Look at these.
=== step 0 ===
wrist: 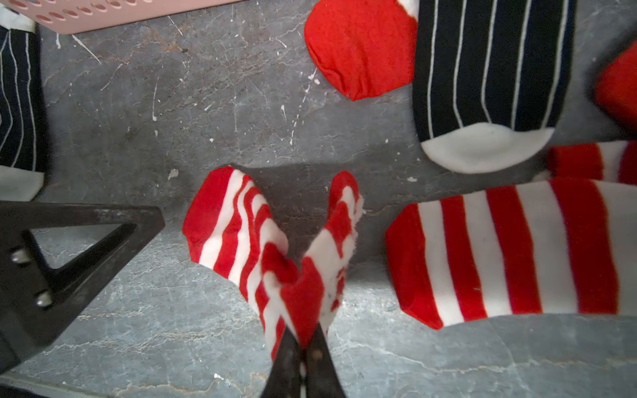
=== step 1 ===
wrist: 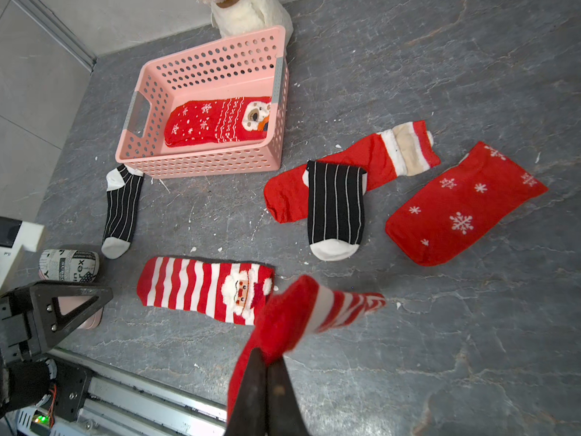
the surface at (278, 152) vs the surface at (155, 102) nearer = surface at (278, 152)
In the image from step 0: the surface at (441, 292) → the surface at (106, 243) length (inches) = 8.3
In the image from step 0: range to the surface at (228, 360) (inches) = 7.2
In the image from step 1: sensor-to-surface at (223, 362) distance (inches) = 13.5
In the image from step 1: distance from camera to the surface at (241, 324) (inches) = 13.9
